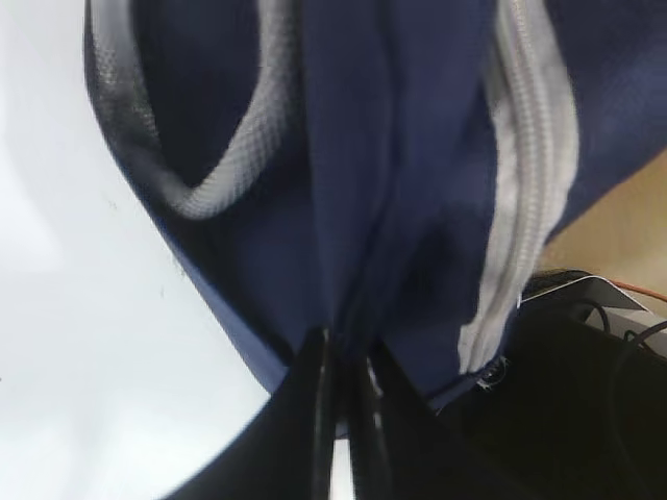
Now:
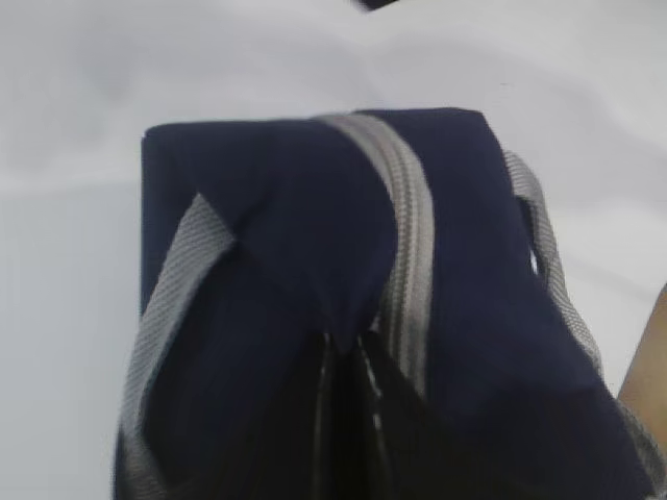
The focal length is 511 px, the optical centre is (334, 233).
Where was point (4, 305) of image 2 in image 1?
out of view
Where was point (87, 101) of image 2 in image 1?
out of view
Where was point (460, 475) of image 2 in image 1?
on the gripper
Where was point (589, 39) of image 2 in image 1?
out of view
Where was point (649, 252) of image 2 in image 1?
out of view
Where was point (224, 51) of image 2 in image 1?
out of view
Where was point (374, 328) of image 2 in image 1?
moved
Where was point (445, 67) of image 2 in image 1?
out of view
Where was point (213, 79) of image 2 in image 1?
out of view
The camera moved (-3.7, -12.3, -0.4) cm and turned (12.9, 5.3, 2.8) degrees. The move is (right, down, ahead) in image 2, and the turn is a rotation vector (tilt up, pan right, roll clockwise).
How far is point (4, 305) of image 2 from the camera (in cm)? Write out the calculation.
In image 1: out of view, so can't triangulate
Estimated depth ≈ 32.9 cm
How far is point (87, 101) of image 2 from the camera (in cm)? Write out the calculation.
In image 1: out of view, so can't triangulate
Estimated depth ≈ 39.2 cm
